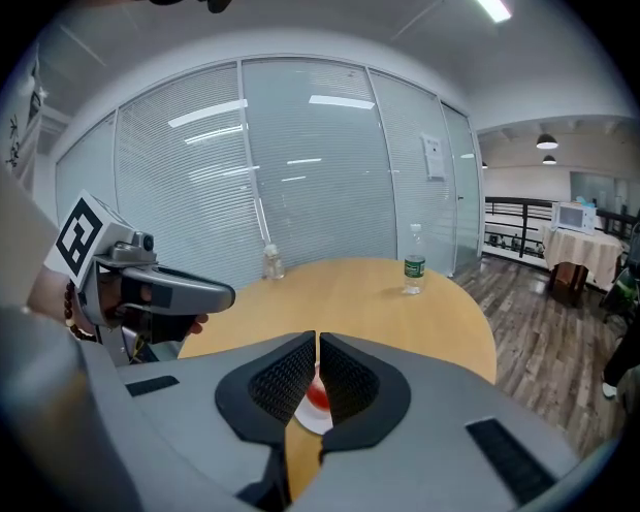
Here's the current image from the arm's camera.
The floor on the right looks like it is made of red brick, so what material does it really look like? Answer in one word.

Wood

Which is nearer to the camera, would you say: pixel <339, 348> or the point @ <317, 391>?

pixel <339, 348>

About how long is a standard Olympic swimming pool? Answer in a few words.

50 metres

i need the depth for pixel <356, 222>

117.0 centimetres

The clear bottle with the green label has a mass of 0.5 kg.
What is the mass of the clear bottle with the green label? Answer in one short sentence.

Its mass is 0.5 kg.

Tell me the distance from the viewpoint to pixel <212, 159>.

77.5 centimetres

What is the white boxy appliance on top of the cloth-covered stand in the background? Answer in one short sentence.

It is a microwave oven.

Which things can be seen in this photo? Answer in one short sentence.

There is a round table, two bottles, glass partitions with blinds, a microwave, hanging lamps and gripper jaws.

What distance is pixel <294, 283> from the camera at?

73.4 centimetres

